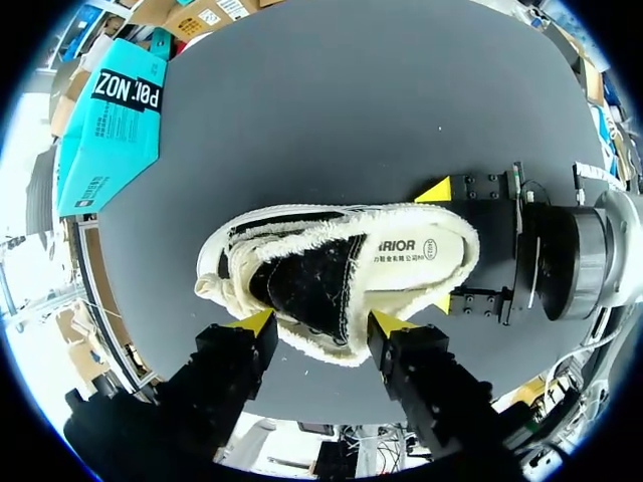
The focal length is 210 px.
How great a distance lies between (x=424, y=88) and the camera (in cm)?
16.3

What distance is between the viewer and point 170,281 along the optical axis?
10.29 inches

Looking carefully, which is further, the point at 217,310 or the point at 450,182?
the point at 217,310

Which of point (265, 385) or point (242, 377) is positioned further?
point (265, 385)

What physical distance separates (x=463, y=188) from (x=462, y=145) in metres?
0.067

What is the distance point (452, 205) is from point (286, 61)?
9.57 inches

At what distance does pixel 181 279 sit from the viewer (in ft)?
0.834

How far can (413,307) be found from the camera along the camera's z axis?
144mm

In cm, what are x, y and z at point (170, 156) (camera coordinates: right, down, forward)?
(-22.1, -11.5, 23.2)

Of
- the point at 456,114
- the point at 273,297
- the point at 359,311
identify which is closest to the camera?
the point at 359,311

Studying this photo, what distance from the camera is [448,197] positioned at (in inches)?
5.83

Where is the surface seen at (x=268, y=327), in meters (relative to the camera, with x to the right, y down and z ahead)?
(-0.026, 0.044, 0.093)

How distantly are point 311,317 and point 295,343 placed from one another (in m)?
0.025

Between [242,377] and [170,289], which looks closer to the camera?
[242,377]

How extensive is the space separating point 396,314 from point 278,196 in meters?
0.153

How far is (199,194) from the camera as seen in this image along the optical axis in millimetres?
228

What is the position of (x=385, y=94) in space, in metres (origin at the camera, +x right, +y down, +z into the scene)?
(0.062, -0.142, 0.173)

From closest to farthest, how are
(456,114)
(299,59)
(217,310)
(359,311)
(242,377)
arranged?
1. (242,377)
2. (359,311)
3. (456,114)
4. (299,59)
5. (217,310)

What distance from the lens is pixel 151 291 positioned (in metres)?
0.281

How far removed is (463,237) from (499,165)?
109 millimetres

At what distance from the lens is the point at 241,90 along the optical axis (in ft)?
0.656

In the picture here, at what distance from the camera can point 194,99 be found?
0.214 metres

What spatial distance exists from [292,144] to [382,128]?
90 millimetres
